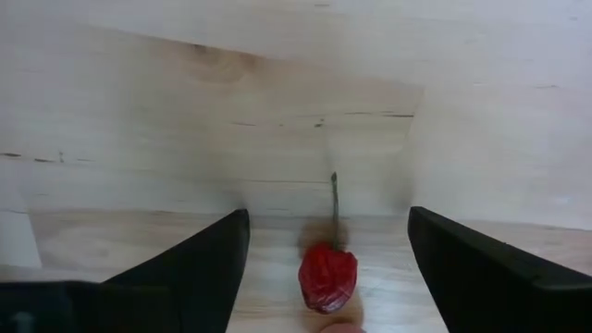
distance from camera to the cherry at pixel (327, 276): 0.10 metres
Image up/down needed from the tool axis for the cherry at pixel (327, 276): Down
